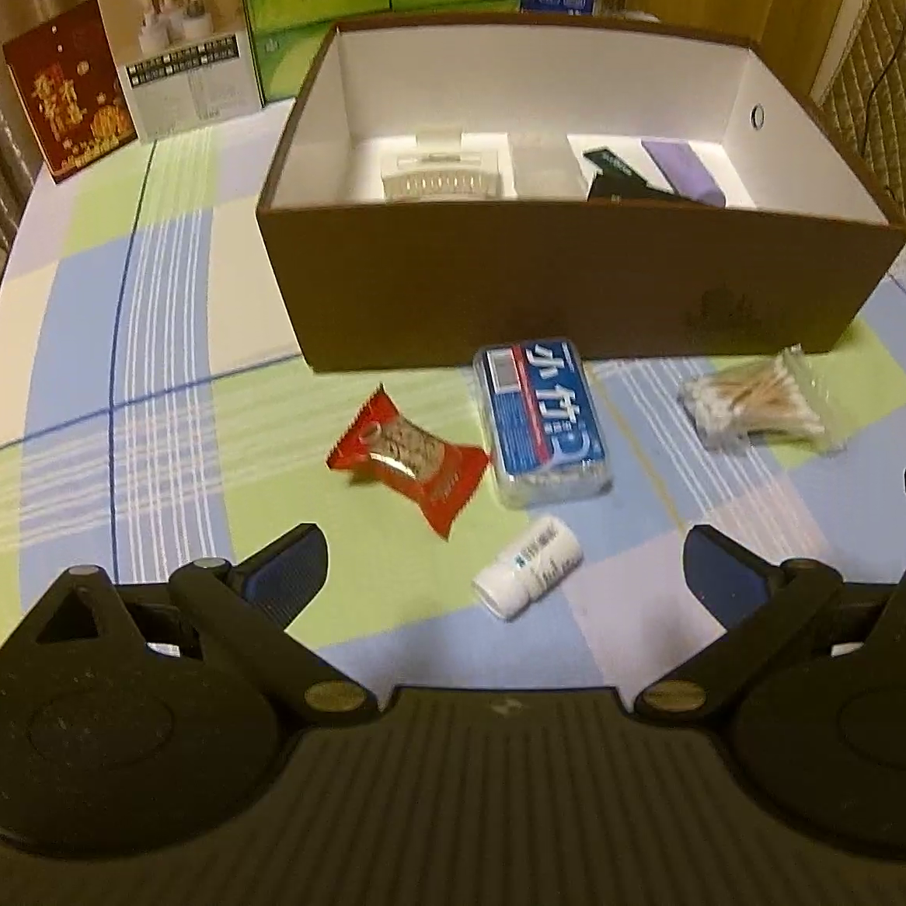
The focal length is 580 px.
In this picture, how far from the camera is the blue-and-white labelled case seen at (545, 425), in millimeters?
About 280 mm

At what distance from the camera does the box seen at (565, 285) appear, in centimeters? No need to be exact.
About 28 cm

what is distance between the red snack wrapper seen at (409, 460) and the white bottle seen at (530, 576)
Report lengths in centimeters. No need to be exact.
About 8 cm

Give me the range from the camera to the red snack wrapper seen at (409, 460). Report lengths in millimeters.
About 268 mm

